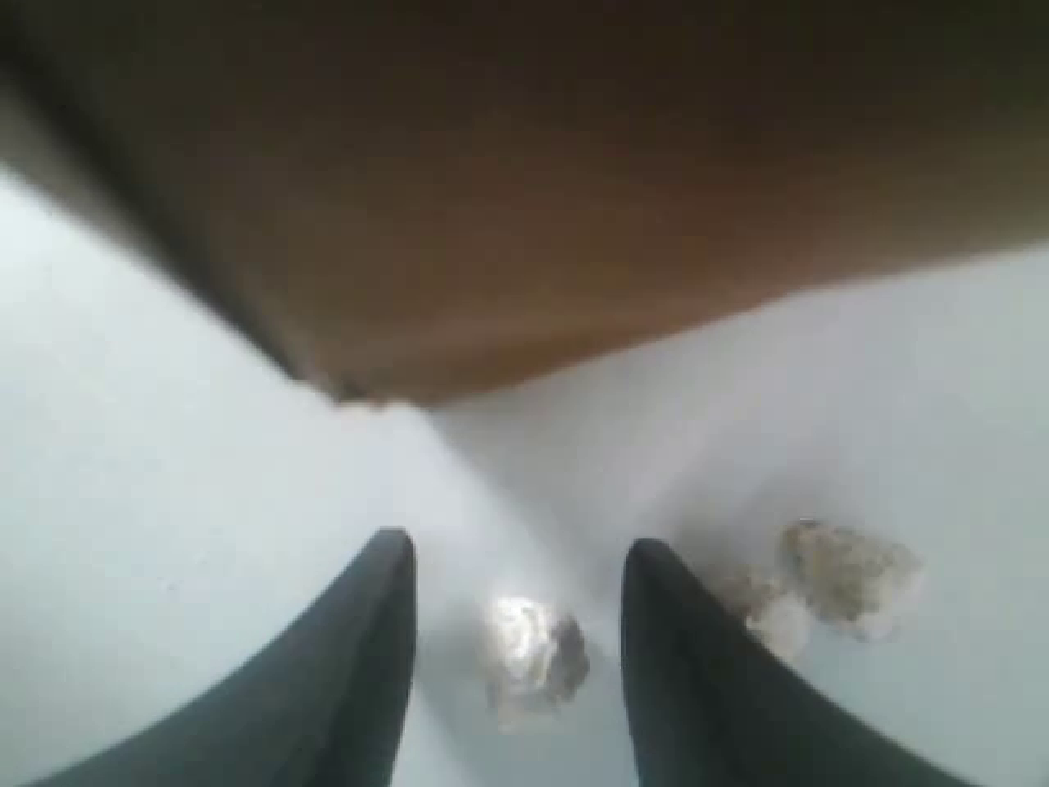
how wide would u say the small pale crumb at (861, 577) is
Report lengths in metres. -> 0.015 metres
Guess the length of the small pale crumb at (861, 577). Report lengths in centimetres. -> 2.1 centimetres
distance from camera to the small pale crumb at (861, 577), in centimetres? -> 12.9 centimetres
